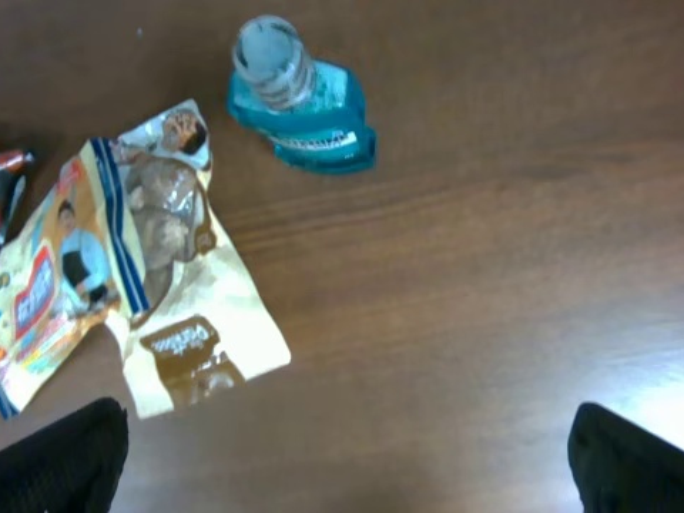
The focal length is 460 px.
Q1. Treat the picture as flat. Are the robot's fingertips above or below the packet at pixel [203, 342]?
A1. below

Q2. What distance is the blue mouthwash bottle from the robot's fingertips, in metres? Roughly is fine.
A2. 0.18 m

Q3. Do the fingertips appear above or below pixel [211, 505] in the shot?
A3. above

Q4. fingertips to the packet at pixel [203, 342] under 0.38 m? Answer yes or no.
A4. yes

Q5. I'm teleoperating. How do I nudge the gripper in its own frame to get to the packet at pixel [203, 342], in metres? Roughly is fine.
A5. left 0.11 m, then down 0.13 m, then forward 0.22 m

